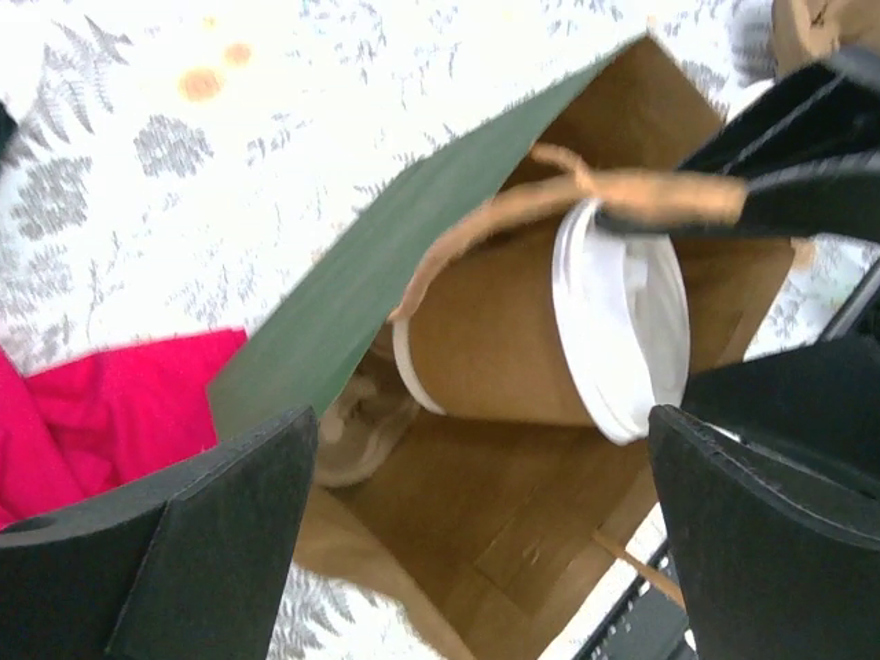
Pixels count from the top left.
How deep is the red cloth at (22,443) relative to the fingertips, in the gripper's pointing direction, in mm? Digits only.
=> 105
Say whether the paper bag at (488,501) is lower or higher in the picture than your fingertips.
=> lower
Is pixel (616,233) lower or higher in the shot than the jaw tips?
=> higher
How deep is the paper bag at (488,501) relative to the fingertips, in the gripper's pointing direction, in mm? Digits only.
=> 38
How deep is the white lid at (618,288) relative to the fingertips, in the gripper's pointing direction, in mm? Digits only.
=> 50
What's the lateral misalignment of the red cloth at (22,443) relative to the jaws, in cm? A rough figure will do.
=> left: 30
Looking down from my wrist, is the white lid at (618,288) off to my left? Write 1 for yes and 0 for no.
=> 0
